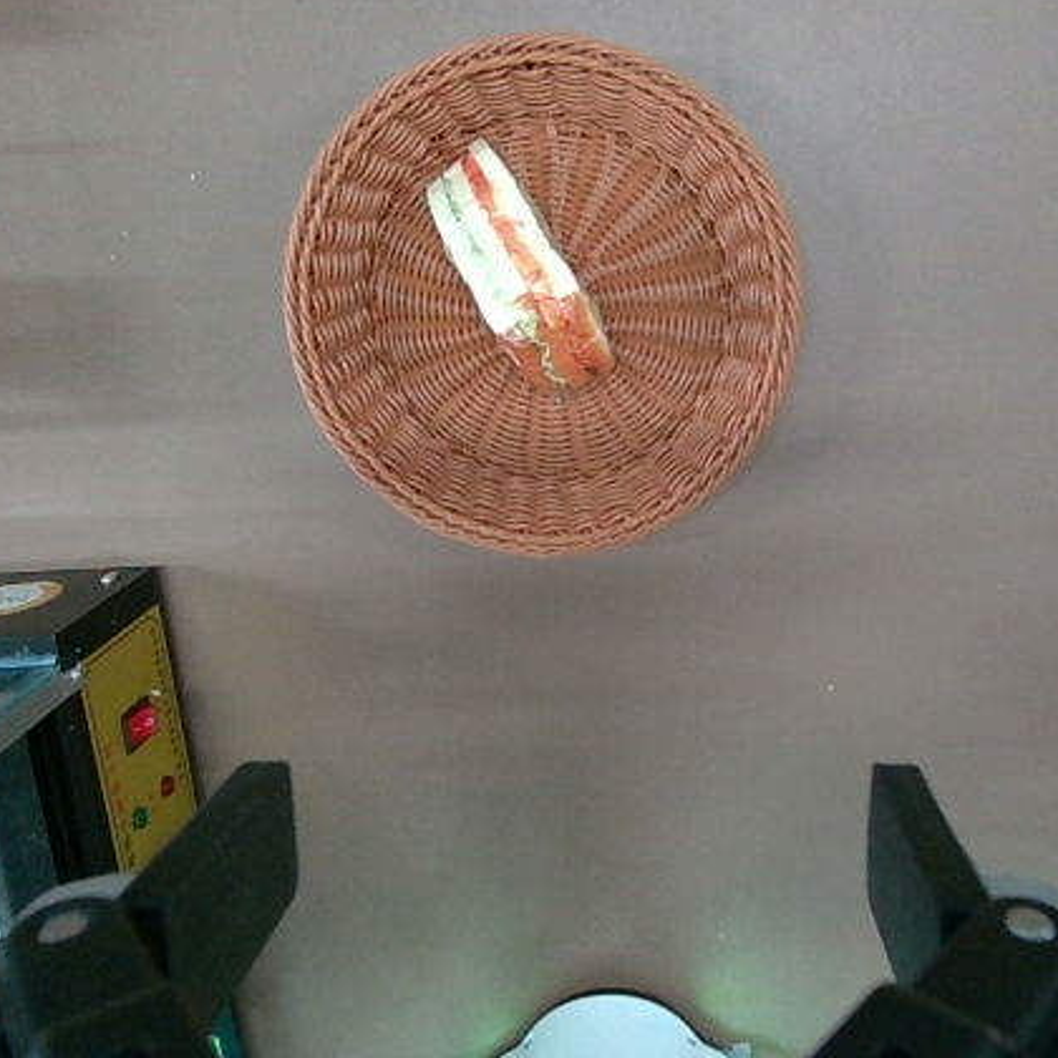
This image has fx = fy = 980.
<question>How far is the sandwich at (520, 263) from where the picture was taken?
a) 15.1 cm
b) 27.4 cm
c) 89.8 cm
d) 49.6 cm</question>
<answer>d) 49.6 cm</answer>
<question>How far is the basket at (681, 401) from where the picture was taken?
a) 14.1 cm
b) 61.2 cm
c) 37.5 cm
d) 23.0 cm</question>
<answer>b) 61.2 cm</answer>
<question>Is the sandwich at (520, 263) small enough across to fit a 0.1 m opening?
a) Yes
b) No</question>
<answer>a) Yes</answer>
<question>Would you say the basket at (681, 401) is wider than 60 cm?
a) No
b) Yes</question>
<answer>a) No</answer>
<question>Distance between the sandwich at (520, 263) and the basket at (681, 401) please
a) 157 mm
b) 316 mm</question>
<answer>a) 157 mm</answer>
